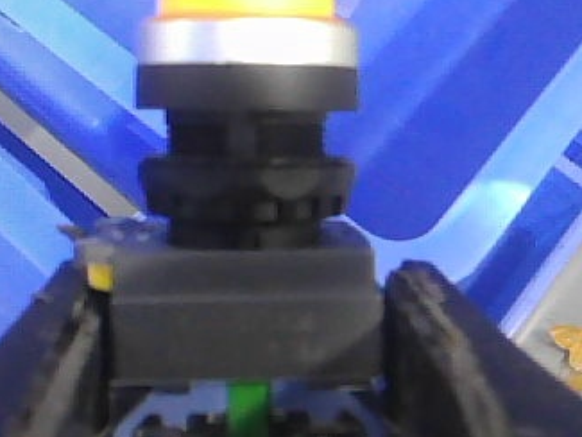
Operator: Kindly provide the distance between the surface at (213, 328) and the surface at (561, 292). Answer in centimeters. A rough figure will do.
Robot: About 103 cm
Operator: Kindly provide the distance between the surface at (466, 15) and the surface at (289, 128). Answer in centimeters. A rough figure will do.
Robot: About 40 cm
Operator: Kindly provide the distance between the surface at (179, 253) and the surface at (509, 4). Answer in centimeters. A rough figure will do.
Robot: About 42 cm
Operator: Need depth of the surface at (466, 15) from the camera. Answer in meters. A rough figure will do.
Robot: About 0.47 m
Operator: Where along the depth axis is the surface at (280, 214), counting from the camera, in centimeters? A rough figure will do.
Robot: About 9 cm
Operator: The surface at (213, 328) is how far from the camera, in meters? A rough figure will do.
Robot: About 0.09 m
